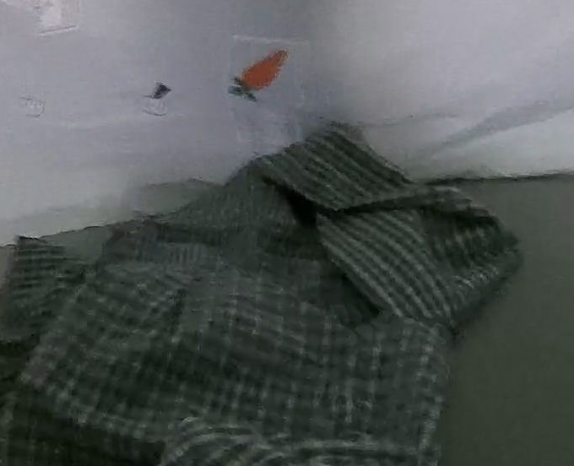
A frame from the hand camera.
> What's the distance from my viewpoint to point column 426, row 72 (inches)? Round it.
23
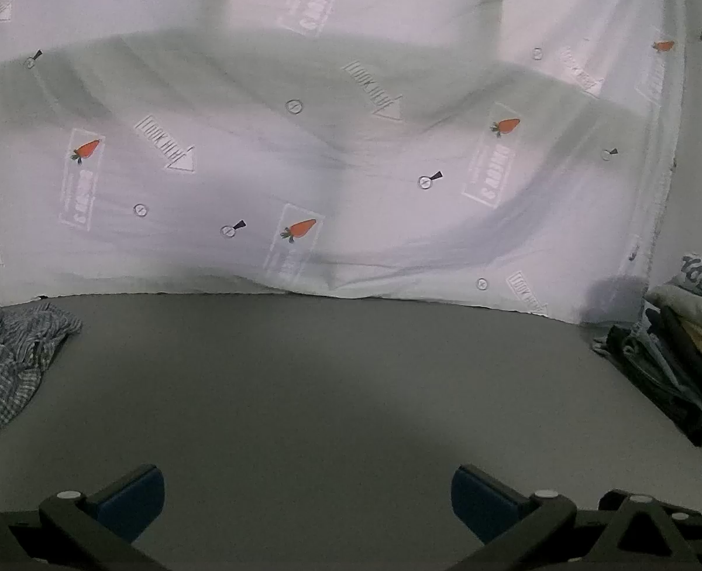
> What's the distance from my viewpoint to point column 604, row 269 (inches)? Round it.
37
